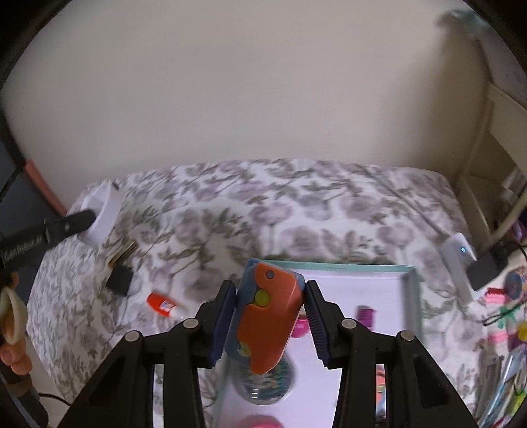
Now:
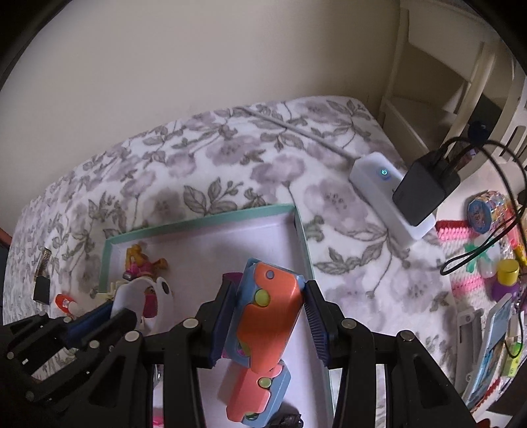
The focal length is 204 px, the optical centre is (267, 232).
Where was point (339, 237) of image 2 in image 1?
[430, 292]
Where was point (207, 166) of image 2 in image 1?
[342, 217]
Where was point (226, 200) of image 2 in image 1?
[360, 251]
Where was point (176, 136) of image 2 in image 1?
[305, 176]
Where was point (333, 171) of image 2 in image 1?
[430, 242]
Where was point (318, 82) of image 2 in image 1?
[418, 155]
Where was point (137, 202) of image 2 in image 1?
[272, 230]
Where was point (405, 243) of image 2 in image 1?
[466, 302]
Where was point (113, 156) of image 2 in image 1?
[230, 173]
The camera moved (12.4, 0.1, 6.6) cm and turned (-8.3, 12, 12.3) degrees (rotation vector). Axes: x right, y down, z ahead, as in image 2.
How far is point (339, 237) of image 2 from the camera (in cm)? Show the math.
Match in image 1: (430, 292)
Lens distortion: too large to triangulate
Depth by eye ≈ 20.4 cm
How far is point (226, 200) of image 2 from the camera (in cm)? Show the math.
Match in image 1: (360, 251)
Lens distortion: too large to triangulate
Depth by eye ≈ 23.5 cm
